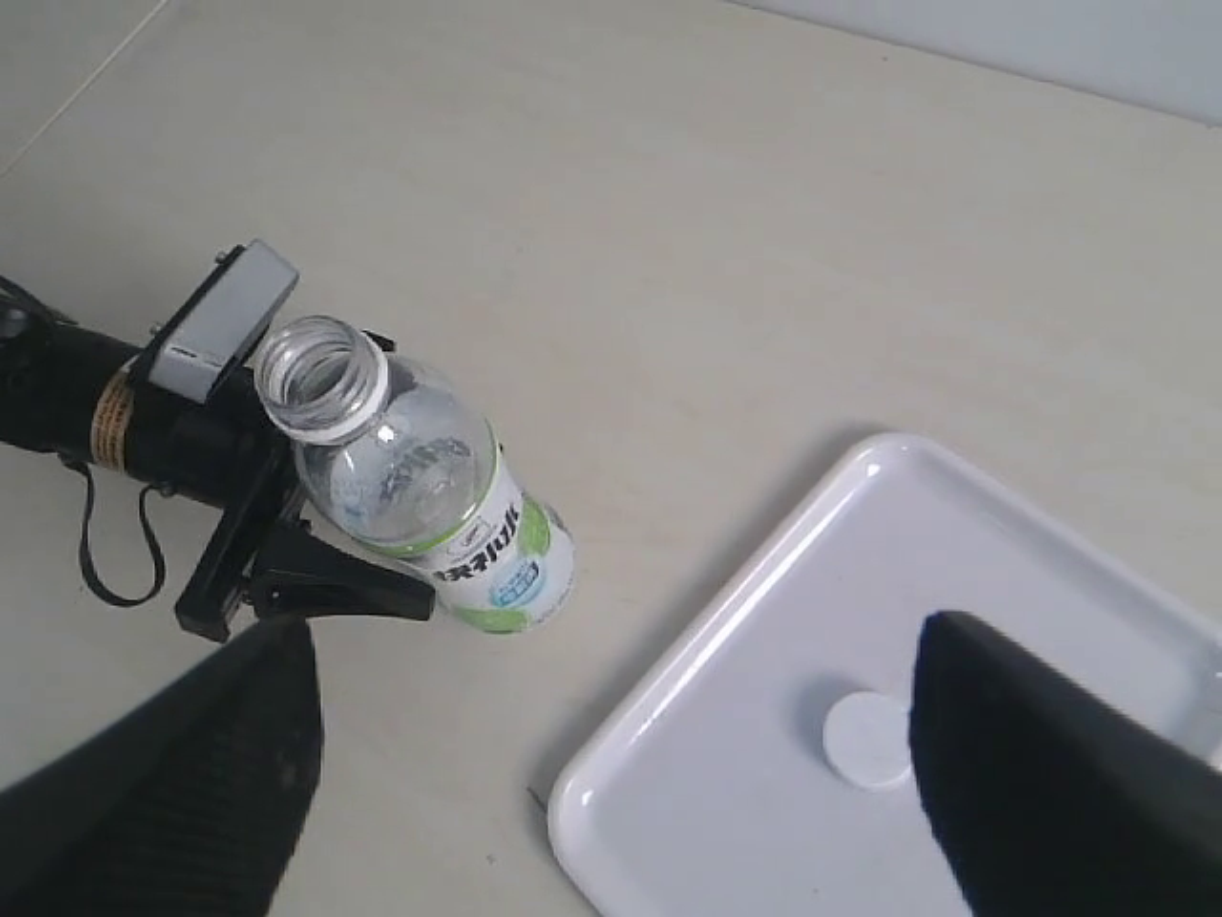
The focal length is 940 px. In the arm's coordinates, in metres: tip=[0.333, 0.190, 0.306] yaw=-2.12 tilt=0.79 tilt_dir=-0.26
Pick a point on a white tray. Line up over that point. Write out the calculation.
White tray: pixel (766, 707)
Where the gripper would land: (800, 777)
Offset right in the picture ≈ -0.013 m
Offset up in the picture ≈ 0.029 m
Picture right, in the arm's axes = (cos(yaw), sin(yaw)) = (cos(-2.12), sin(-2.12)) = (-0.522, -0.853)
Picture up, in the arm's axes = (-sin(yaw), cos(yaw)) = (0.853, -0.522)
Move = offset right × picture right + offset up × picture up = -0.013 × (-0.522, -0.853) + 0.029 × (0.853, -0.522) = (0.032, -0.004) m
Goal = tip + move = (0.333, 0.190) + (0.032, -0.004) = (0.365, 0.186) m
Length of the move = √(0.032² + (-0.004)²) = 0.032 m
Lined up to begin with (within 0.02 m)? 0.032 ≥ 0.02, so no
